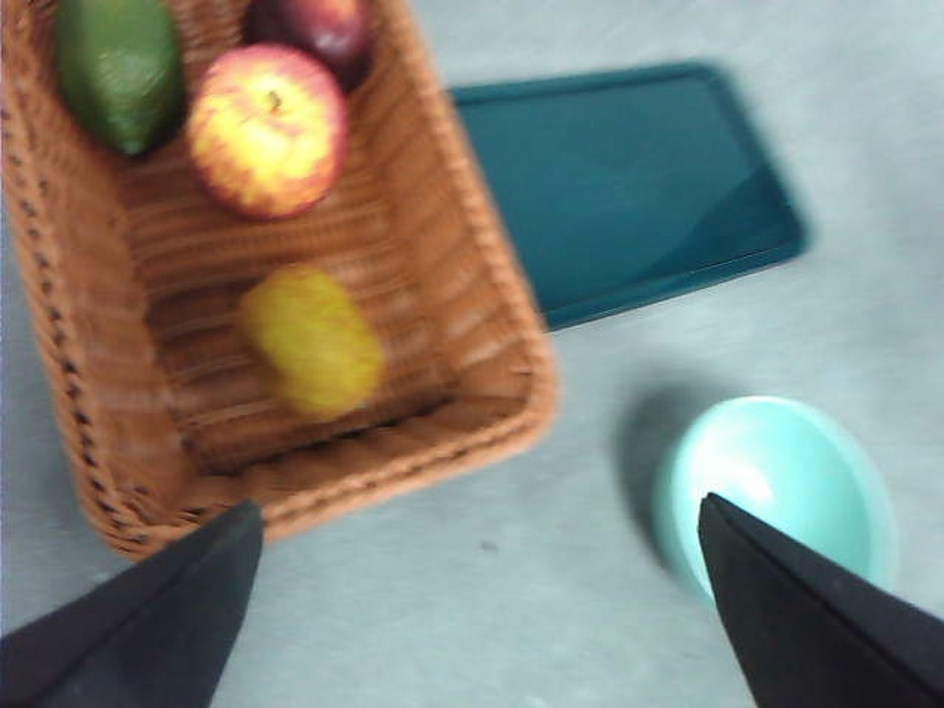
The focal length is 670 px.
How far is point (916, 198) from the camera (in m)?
0.522
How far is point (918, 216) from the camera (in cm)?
51.6
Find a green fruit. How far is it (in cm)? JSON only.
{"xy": [120, 67], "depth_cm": 28.9}
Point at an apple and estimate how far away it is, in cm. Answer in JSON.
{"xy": [267, 129], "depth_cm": 28.4}
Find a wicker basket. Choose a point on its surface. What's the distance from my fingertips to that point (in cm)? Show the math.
Where the fingertips would meet: at (488, 515), depth ≈ 12.3 cm
Wicker basket: at (487, 347), depth ≈ 32.5 cm
Forward = object depth − fingertip depth = 32.5 − 12.3 = 20.2 cm
Right of the fingertips ≈ 0.1 cm
Down from the fingertips ≈ -3.3 cm
Total distance = √(forward² + right² + down²) = √(20.2² + 0.1² + (-3.3)²) = 20.5 cm
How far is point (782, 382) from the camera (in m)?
0.425
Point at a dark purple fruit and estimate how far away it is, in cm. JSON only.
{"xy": [313, 24], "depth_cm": 31.3}
